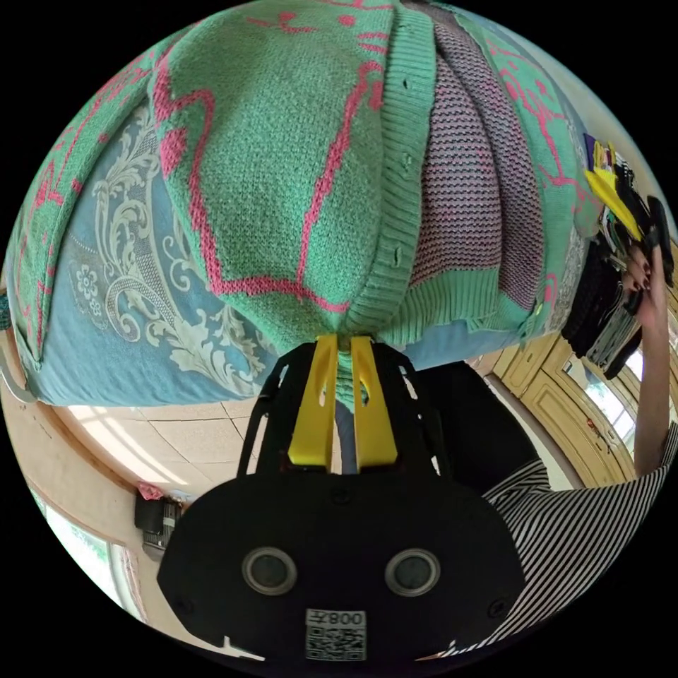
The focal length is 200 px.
By what amount is the point at (183, 242) deeper than the point at (397, 465)? Report lengths in m.
Roughly 0.061 meters
How far apart, point to point, are the point at (183, 242) and the point at (425, 359)? Report lengths in m.
Roughly 0.327 meters
Is the point at (379, 428) more distant from the camera than 0.04 meters? (yes/no)
Yes
What distance separates the point at (170, 270) from the camera? Report lengths in m.
Roughly 0.128 meters
Compare the depth of the point at (427, 357) and the point at (210, 424); which is closer to the camera?
The point at (427, 357)
Please estimate how far the point at (379, 428) lies from the point at (170, 270). Report lengths in m.
Roughly 0.202 meters
For this image, determine the depth of the point at (425, 359). Report lengths in m.
Roughly 0.286 meters
How long would a straight line from the point at (210, 424) to the point at (397, 465) be? Report lengths in m.
Roughly 1.385 meters
